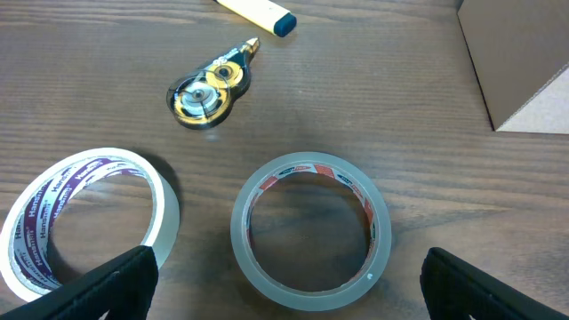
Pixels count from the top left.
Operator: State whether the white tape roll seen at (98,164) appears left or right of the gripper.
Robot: Left.
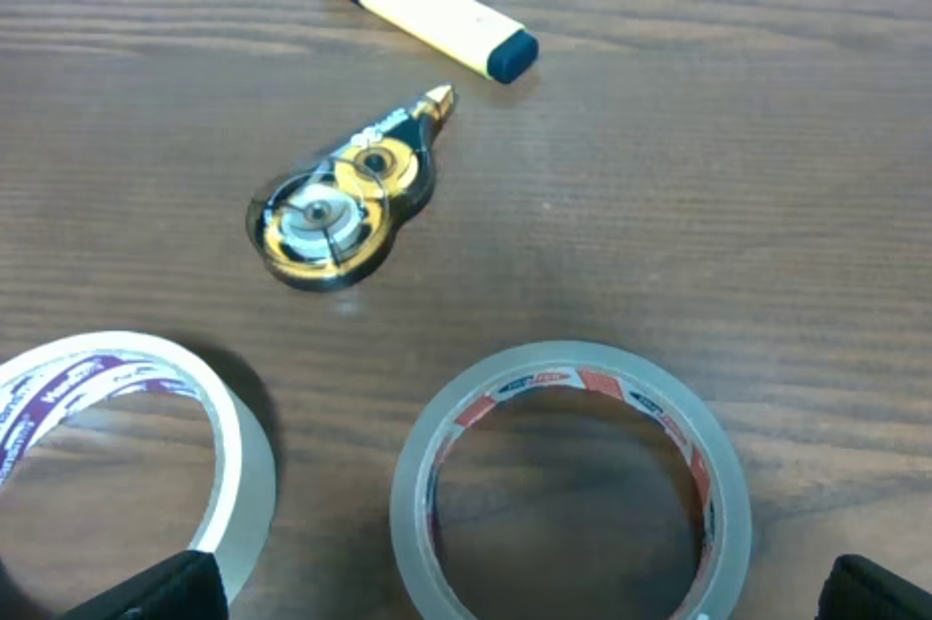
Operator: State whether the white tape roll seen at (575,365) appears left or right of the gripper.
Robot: Right.
